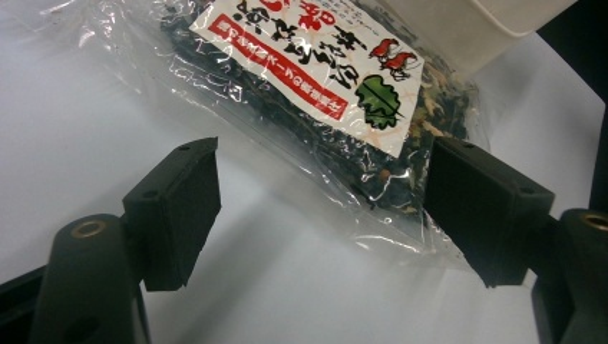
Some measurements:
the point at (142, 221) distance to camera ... 0.072 m
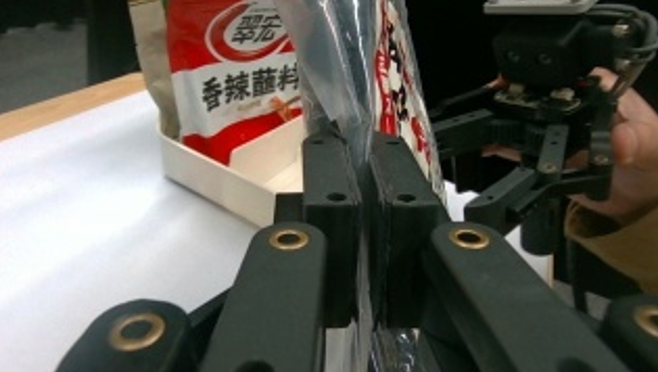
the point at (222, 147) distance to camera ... 0.402 m
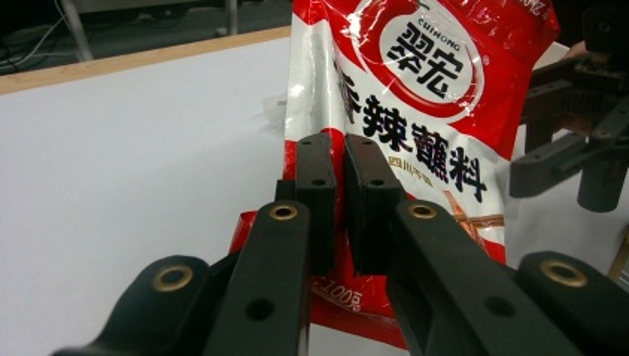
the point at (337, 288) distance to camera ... 0.104 m
